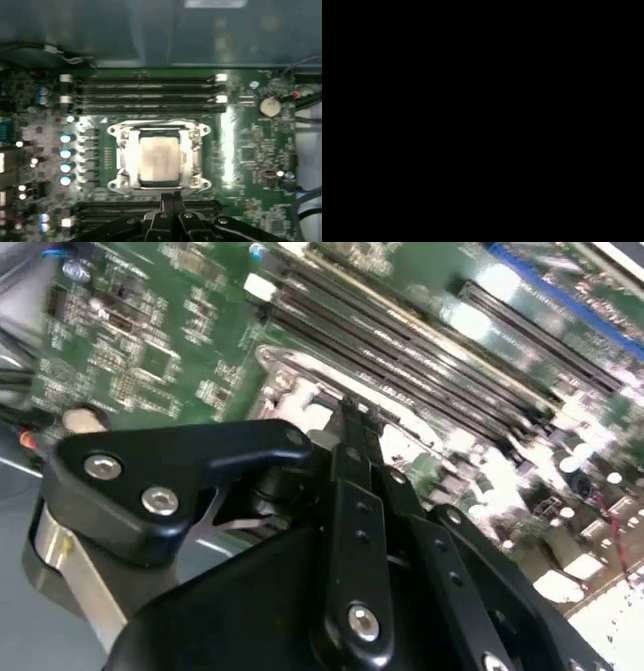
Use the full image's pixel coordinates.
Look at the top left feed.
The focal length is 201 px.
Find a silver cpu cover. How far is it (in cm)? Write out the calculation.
Position in the image: (125, 154)
Opposite edges: (117, 156), (201, 155)
Size in pixels = sqrt((201 - 117)^2 + (156 - 155)^2) = 84 px
Actual size: about 8.3 cm
Distance = focal length * actual size / size in pixels = 201 * 8.3 / 84 = 19.9 cm
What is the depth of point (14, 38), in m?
0.141
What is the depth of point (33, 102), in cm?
20.1
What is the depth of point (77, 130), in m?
0.201
